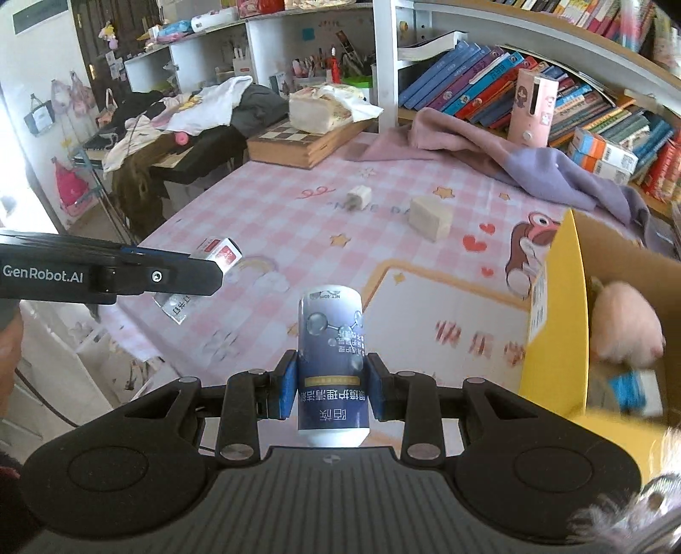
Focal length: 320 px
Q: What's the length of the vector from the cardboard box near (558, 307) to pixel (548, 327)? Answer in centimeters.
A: about 2.2 centimeters
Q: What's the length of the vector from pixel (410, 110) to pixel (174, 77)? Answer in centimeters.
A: about 89.6 centimeters
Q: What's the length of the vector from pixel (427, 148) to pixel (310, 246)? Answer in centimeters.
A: about 30.1 centimeters
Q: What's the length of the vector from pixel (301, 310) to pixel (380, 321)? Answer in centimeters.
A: about 18.9 centimeters
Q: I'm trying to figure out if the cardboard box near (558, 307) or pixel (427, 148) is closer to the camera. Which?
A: the cardboard box near (558, 307)
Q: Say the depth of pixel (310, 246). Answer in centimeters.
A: about 40.8 centimeters
